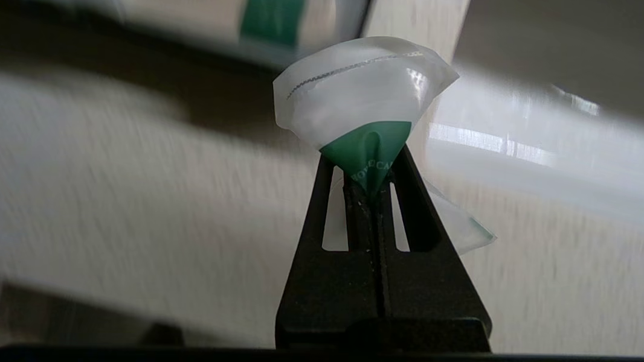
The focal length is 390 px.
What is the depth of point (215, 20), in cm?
17.4
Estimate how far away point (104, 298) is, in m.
0.232
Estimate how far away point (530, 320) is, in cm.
23.0
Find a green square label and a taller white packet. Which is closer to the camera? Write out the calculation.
Green square label: pixel (273, 6), depth ≈ 17.1 cm
Taller white packet: pixel (354, 94), depth ≈ 11.1 cm
Compare the depths: 11.1 < 17.1
Answer: taller white packet
